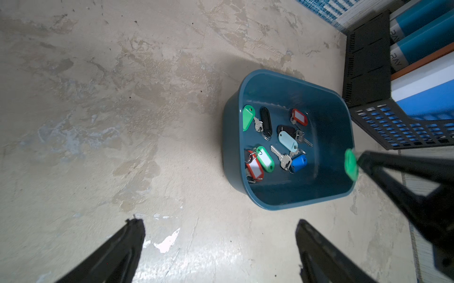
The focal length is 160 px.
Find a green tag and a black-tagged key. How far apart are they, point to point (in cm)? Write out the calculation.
Green tag: pixel (248, 110), depth ≈ 26.1 cm
Black-tagged key: pixel (267, 133), depth ≈ 27.1 cm
Gap across the image ≈ 4.9 cm
Depth gap = 27.1 − 26.1 = 1.0 cm
Distance = √(gap across the image² + depth gap²) = √(4.9² + 1.0²) = 5.0 cm
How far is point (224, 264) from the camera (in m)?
0.22
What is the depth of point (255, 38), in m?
0.30
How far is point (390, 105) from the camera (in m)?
0.34
